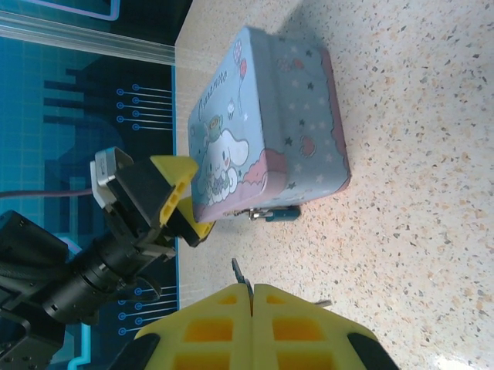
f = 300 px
**Question:** In the wrist image, what vertical offset does the tin at (x=262, y=116) have from the end effector's pointing axis? A rough figure will do. Tell me briefly.
**Answer:** 0.03 metres up relative to the gripper axis.

**Question:** How far is the padlock at (x=275, y=213) from the end of the gripper fingers? A rough figure will do. Tell me briefly.
**Answer:** Around 0.18 metres to the padlock at (x=275, y=213).

**Question:** Tell me how much farther the gripper must advance to line up with the tin at (x=262, y=116). A rough figure will do. Answer in a sentence.
**Answer:** I'd say 0.13 metres.

